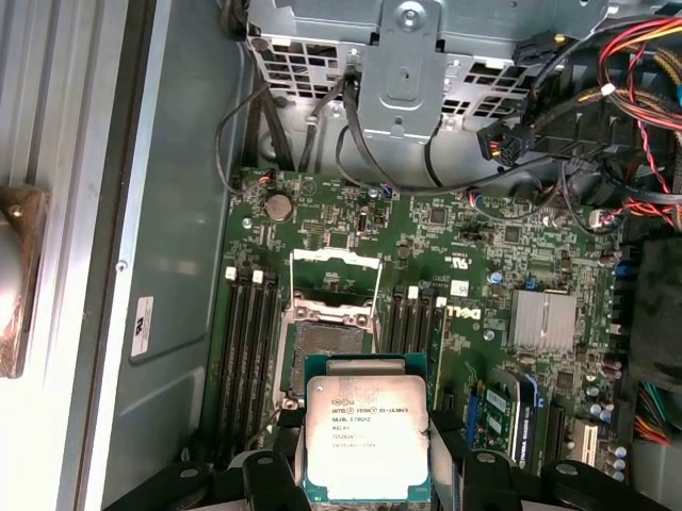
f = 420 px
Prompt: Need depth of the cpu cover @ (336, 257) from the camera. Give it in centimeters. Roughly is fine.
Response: Roughly 33 centimeters from the viewpoint.

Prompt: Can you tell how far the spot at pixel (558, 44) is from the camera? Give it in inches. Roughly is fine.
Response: Depth: 9 inches.

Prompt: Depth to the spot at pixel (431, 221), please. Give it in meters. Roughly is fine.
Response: Looks like 0.33 meters.

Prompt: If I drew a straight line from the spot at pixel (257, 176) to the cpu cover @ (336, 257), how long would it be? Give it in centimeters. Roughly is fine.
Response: 9 centimeters

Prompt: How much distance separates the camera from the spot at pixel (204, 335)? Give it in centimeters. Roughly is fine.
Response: I'd estimate 31 centimeters.

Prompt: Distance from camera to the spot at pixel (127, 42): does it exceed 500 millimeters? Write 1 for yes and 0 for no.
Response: 0

